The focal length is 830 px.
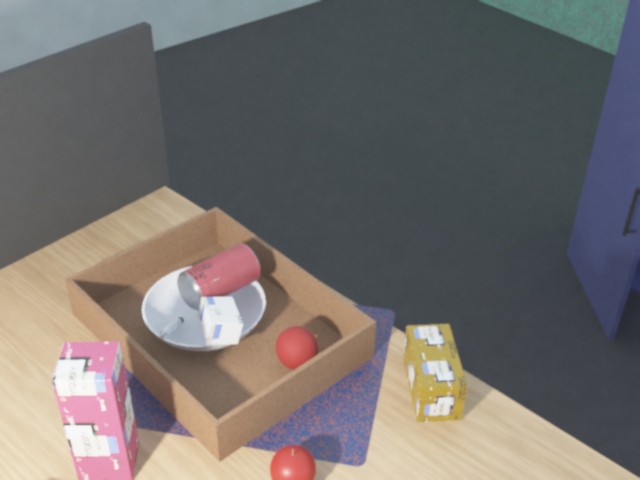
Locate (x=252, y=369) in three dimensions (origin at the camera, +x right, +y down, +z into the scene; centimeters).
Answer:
(-10.3, 19.8, 126.9)

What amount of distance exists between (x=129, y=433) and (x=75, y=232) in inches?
22.15

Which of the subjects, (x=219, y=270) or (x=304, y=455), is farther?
(x=219, y=270)

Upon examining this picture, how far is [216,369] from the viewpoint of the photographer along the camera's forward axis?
126.8cm

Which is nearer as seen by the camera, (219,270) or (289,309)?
(219,270)

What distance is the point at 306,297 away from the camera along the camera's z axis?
1.361 metres

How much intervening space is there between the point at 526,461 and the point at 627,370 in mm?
1242

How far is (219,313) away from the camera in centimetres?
123.1

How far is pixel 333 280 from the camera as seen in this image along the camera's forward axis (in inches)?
99.97

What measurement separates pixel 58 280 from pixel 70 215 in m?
0.143

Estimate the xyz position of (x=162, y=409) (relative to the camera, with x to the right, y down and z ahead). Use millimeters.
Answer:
(-229, 247, 1208)

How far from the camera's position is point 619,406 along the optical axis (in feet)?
7.065

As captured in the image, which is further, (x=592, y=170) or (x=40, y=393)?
(x=592, y=170)

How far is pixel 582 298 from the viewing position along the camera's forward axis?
2.487 metres

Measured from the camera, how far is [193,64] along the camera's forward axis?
12.158 ft

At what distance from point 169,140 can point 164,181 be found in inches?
61.76

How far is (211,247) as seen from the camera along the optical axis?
59.31 inches
